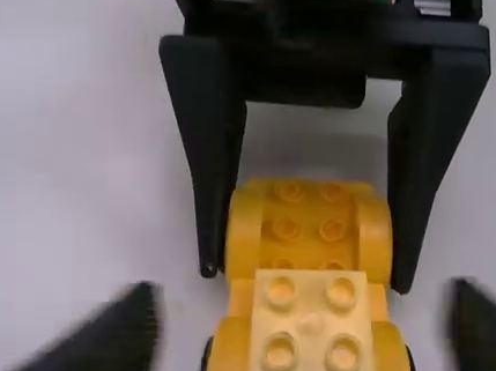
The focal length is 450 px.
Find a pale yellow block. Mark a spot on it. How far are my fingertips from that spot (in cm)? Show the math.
Where the fingertips would meet: pixel (305, 303), depth: about 9.5 cm
Pale yellow block: pixel (312, 363), depth: about 11.5 cm
Ahead = object depth - fingertip depth = 11.5 - 9.5 = 2.0 cm
Right of the fingertips: about 0.2 cm
Down from the fingertips: about 2.3 cm
Total distance = sqrt(ahead^2 + right^2 + down^2) = sqrt(2.0^2 + 0.2^2 + 2.3^2) = 3.1 cm
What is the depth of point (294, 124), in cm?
22.0
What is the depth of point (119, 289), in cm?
16.2
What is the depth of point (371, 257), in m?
0.144
